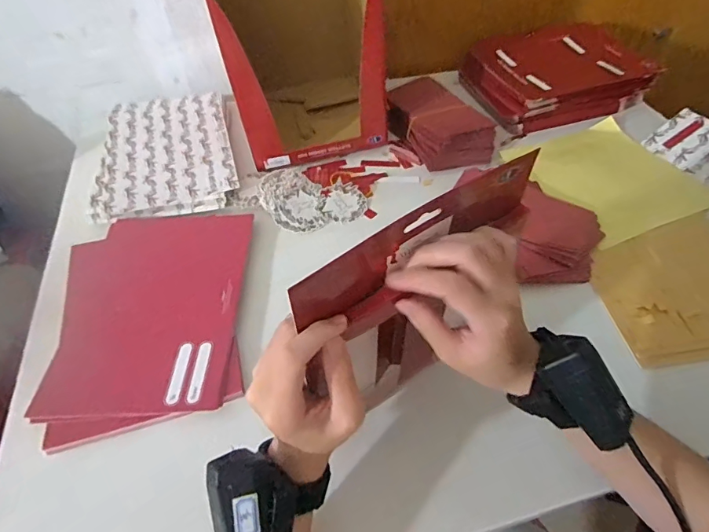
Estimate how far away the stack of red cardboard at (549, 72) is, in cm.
79.1
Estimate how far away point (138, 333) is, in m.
0.493
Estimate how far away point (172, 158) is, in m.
0.673
